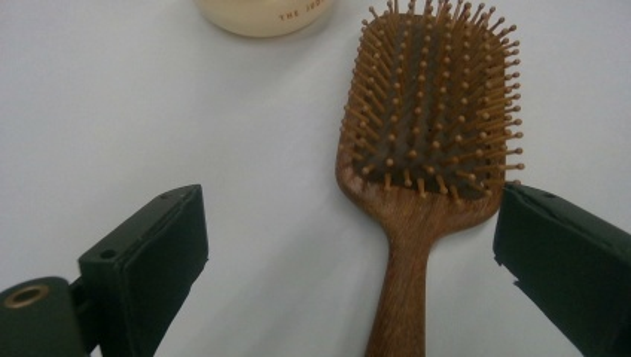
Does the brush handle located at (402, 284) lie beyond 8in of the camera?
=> No.
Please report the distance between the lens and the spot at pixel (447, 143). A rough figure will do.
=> Somewhere near 15cm.
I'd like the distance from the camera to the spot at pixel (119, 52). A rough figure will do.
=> 21cm or so.
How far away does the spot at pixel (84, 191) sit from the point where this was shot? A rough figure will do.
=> Depth: 18cm.
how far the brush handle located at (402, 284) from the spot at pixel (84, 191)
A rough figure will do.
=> I get 17cm.
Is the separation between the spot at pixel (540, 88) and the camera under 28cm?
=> Yes.
